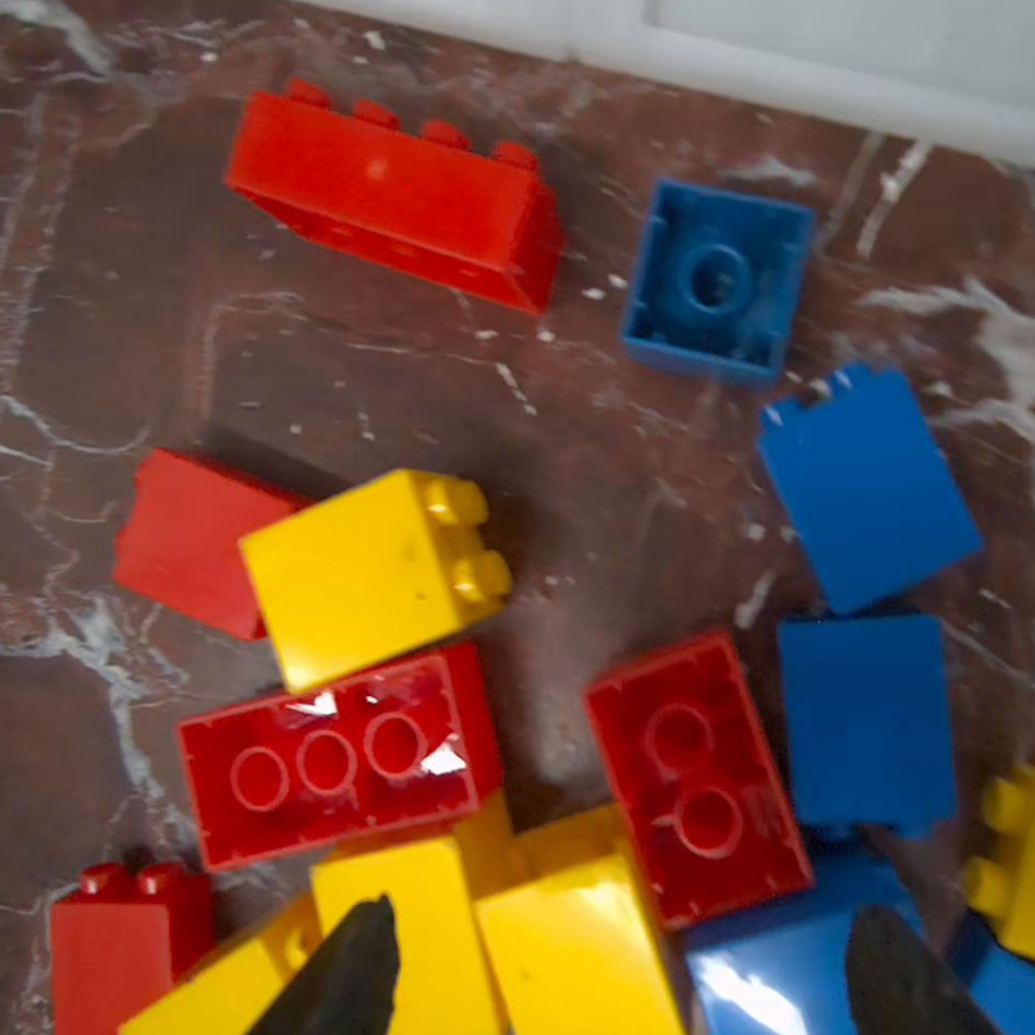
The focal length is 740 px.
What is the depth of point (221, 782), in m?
0.16
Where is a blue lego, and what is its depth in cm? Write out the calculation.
Pixel: (721, 255)
Edge pixels: (637, 266), (797, 302)
Size in the image = sqrt((797 - 637)^2 + (302 - 266)^2) = 164 px
Real size: about 3.3 cm
Depth = focal length * real size / size in the image = 740 * 3.3 / 164 = 14.9 cm
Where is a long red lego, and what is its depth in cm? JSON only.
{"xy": [388, 196], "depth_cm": 14.8}
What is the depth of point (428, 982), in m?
0.15
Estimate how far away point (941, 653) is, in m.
0.15
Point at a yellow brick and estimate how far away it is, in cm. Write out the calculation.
Pixel: (373, 573)
Edge pixels: (347, 493), (408, 651)
Size in the image = sqrt((408 - 347)^2 + (651 - 493)^2) = 169 px
Real size: about 3.2 cm
Depth = focal length * real size / size in the image = 740 * 3.2 / 169 = 14.0 cm
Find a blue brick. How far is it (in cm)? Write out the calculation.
Pixel: (852, 460)
Edge pixels: (824, 402), (911, 585)
Size in the image = sqrt((911 - 824)^2 + (585 - 402)^2) = 203 px
Real size: about 3.9 cm
Depth = focal length * real size / size in the image = 740 * 3.9 / 203 = 14.2 cm
